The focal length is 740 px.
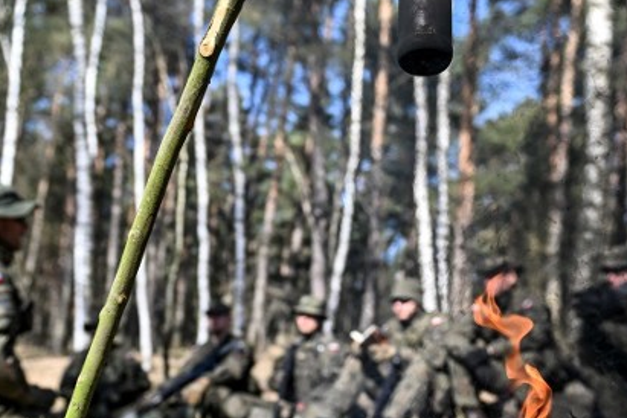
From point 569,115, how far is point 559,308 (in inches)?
177

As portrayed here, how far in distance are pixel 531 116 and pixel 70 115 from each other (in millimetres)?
12402

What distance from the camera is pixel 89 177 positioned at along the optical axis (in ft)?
40.0

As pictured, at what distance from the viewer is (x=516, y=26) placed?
1792 centimetres

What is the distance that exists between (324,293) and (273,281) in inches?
285

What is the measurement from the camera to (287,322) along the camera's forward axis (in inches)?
964

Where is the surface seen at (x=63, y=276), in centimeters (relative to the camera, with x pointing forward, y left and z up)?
(2235, 763, -210)

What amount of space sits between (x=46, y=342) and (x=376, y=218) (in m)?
14.7

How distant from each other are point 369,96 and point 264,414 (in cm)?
1458

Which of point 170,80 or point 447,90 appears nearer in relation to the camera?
point 447,90

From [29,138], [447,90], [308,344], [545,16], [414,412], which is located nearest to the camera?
[414,412]

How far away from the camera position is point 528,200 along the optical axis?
72.8ft

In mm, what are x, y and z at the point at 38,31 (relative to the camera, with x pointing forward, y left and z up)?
(17729, 6442, 4125)

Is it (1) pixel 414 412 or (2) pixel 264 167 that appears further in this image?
(2) pixel 264 167

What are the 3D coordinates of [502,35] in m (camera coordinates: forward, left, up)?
(18.75, -4.71, 4.27)

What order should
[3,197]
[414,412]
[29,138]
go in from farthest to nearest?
[29,138], [414,412], [3,197]

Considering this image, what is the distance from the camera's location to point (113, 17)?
62.5ft

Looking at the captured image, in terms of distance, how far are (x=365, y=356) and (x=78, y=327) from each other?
448 cm

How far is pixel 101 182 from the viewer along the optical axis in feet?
76.5

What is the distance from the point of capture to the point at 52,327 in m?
24.9

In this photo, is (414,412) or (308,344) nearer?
(414,412)

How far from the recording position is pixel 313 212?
18.3 m

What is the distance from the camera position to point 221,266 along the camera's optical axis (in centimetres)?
2757
